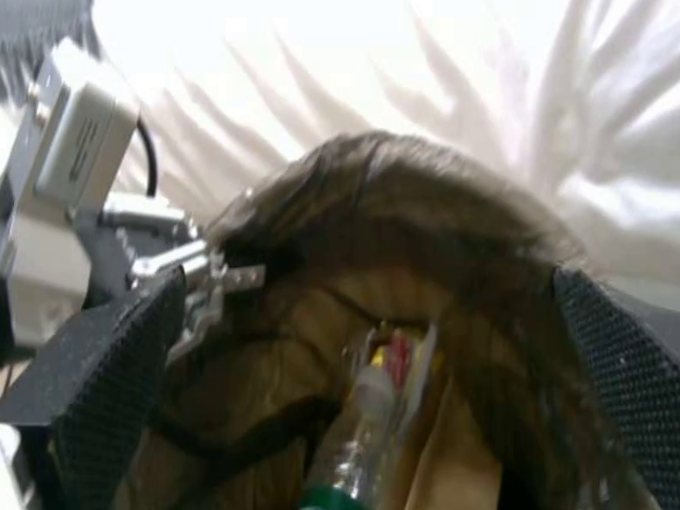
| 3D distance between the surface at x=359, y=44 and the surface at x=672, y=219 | 267 mm |
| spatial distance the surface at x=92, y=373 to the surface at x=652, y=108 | 350 mm |
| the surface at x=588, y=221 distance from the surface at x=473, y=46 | 147 mm |
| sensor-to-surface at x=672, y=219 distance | 310 mm |
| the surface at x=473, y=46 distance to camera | 334 mm |
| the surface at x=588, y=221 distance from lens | 357 mm |
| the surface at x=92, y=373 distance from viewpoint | 77 mm |
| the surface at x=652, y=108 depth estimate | 292 mm |
